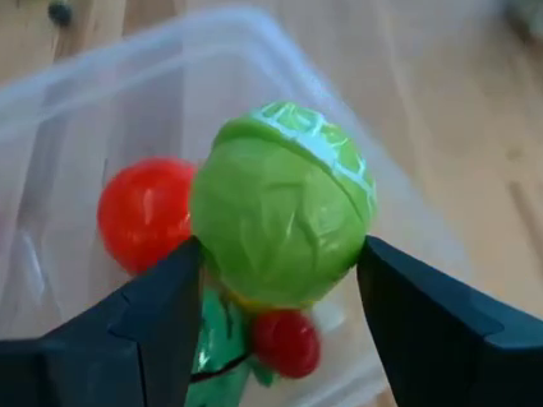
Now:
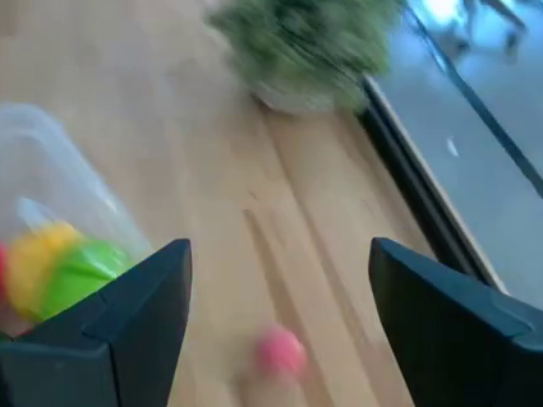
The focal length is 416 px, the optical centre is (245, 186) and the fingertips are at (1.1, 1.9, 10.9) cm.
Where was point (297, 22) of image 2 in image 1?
out of view
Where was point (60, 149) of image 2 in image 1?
[280, 62]
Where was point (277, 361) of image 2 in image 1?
out of view
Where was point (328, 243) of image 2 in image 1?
out of view
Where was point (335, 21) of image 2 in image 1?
out of view
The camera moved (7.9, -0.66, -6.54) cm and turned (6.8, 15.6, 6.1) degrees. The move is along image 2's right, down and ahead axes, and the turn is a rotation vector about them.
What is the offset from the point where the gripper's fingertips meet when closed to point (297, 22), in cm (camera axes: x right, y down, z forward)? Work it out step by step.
In image 1: out of view, so can't triangulate
Depth ≈ 29.8 cm
Right of the camera = (x − centre x) × depth / focal length = (297 − 245) × 29.8 / 416 = 3.7 cm
Down from the camera = (y − centre y) × depth / focal length = (22 − 186) × 29.8 / 416 = -11.7 cm
From the fingertips = (right, down, depth) − fingertips = (3.7, -11.7, 29.8) − (1.1, 1.9, 10.9) = (2.6, -13.6, 18.9) cm
Between the fingers? no
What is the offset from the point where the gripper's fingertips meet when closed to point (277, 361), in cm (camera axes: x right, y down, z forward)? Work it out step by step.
In image 1: out of view, so can't triangulate
Depth ≈ 24.4 cm
Right of the camera = (x − centre x) × depth / focal length = (277 − 245) × 24.4 / 416 = 1.9 cm
Down from the camera = (y − centre y) × depth / focal length = (361 − 186) × 24.4 / 416 = 10.3 cm
From the fingertips = (right, down, depth) − fingertips = (1.9, 10.3, 24.4) − (1.1, 1.9, 10.9) = (0.8, 8.4, 13.5) cm
Between the fingers? no
